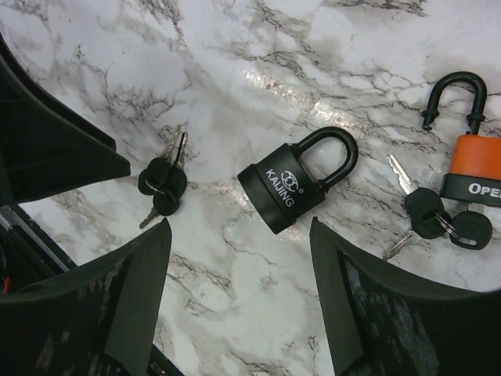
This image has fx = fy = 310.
If the black padlock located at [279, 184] were moved slightly leftward in the frame, would it get farther from the key located at [472, 225] in the image?
Answer:
Yes.
Which one, the black padlock or the key located at [472, 225], is not the leftmost of the two?
Answer:
The key.
